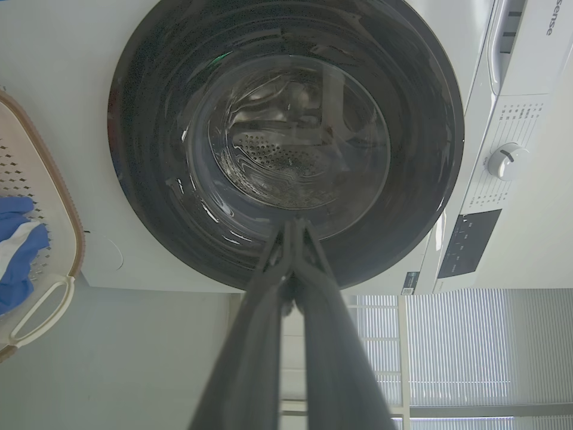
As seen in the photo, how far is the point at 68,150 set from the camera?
1.545 ft

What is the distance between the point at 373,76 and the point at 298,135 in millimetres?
147

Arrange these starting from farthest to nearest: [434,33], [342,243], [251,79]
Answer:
[342,243], [251,79], [434,33]

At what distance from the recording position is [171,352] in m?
1.098

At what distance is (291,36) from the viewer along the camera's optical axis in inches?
13.67

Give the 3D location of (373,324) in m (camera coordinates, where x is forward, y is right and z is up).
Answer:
(2.051, 0.612, -0.777)

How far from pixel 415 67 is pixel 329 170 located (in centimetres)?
19.9

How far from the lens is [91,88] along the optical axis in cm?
41.3

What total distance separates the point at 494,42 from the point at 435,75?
0.328ft

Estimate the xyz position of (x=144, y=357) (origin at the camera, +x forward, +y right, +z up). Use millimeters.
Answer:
(933, -439, -442)

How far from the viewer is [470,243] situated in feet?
1.739

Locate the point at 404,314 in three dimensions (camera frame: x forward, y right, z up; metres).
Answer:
(1.993, 0.820, -0.692)

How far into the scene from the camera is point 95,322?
72.6cm

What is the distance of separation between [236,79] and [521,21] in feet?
1.231

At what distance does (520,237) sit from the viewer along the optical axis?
53.2 cm

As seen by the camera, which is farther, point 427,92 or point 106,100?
point 106,100

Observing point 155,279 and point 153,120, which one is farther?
point 155,279

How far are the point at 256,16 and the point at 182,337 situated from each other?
1.177m

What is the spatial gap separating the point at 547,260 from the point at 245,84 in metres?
0.684

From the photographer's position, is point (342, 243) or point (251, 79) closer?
point (251, 79)

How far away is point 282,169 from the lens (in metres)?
0.504

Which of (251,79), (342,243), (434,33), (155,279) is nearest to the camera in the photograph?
(434,33)

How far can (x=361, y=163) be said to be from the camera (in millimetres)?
453
